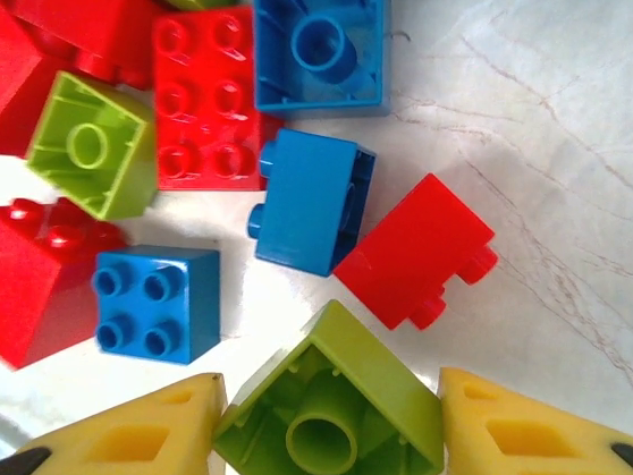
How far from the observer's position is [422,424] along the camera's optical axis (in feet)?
0.257

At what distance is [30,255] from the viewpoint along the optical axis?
0.125 meters

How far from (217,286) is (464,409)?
9.0 centimetres

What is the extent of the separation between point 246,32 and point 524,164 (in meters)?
0.080

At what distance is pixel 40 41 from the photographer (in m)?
0.118

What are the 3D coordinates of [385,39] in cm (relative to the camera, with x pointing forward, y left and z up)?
(10.5, -1.6, 4.7)

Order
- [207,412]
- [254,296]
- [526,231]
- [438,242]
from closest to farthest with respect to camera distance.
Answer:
[207,412] < [438,242] < [526,231] < [254,296]

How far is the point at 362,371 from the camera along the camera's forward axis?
3.21 inches

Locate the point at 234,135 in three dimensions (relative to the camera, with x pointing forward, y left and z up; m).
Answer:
(0.116, 0.022, 0.027)

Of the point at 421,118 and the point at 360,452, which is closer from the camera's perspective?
the point at 360,452

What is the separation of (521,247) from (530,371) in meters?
0.034

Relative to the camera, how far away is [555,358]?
0.119m

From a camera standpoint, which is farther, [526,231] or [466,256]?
[526,231]

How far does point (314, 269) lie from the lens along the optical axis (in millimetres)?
102

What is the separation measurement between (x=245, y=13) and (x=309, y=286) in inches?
3.05

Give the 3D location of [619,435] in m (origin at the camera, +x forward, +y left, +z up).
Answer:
(0.064, -0.044, -0.029)

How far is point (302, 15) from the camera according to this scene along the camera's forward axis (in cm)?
11.9

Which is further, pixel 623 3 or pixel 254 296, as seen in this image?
pixel 254 296

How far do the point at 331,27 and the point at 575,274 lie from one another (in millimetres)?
89

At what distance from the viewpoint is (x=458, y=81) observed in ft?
0.388

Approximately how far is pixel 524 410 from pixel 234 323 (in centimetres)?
9.4

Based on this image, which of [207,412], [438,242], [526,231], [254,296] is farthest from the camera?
[254,296]

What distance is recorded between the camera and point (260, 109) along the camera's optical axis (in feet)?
0.361
